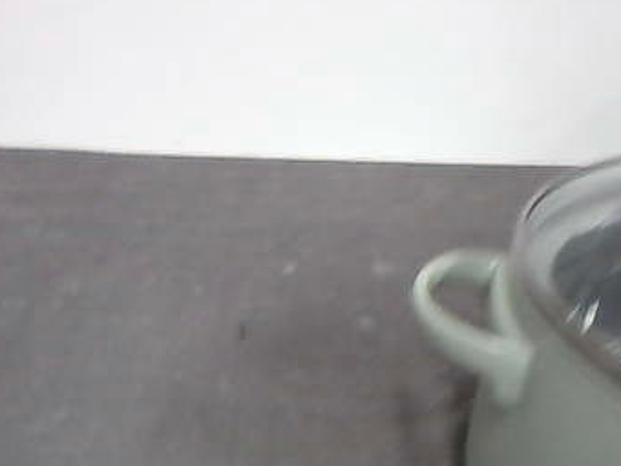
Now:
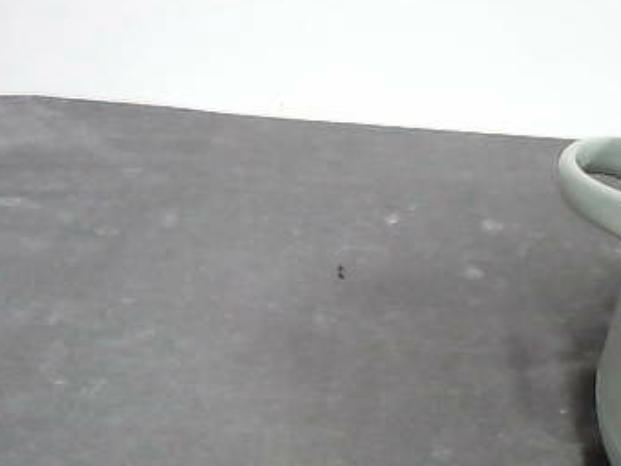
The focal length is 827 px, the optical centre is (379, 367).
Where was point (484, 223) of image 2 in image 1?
[375, 267]
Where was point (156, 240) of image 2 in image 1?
[62, 310]
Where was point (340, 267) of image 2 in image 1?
[241, 327]
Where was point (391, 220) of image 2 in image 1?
[288, 269]
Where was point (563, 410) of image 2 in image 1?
[444, 464]
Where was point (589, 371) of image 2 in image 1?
[464, 427]
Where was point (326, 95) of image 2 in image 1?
[220, 133]
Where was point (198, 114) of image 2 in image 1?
[95, 156]
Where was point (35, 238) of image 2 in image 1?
out of view
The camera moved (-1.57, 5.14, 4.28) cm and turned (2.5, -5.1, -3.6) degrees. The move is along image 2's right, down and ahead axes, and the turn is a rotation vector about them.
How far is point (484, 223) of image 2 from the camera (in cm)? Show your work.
Match in image 1: (375, 267)
Lens distortion: small
With the camera's turn undone = (375, 267) rotated by (-2.5, 5.1, 3.6) degrees = (454, 305)
Disparity in y = 305 − 223 = 82 px
Pixels from centre = 305 − 367 = -62 px
Depth = (focal length × move down − pixels from centre × move ahead) / disparity = (827 × 5.14 − (-62) × 4.28) / 82 = (4250.78 − (-265.36)) / 82 = 4516.14 / 82 = 55.1 cm
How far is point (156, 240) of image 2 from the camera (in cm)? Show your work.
Match in image 1: (62, 310)
Lens distortion: small
With the camera's turn undone = (62, 310) rotated by (-2.5, 5.1, 3.6) degrees = (147, 330)
Disparity in y = 330 − 240 = 90 px
Pixels from centre = 330 − 367 = -37 px
Depth = (focal length × move down − pixels from centre × move ahead) / disparity = (827 × 5.14 − (-37) × 4.28) / 90 = (4250.78 − (-158.36)) / 90 = 4409.14 / 90 = 49.0 cm
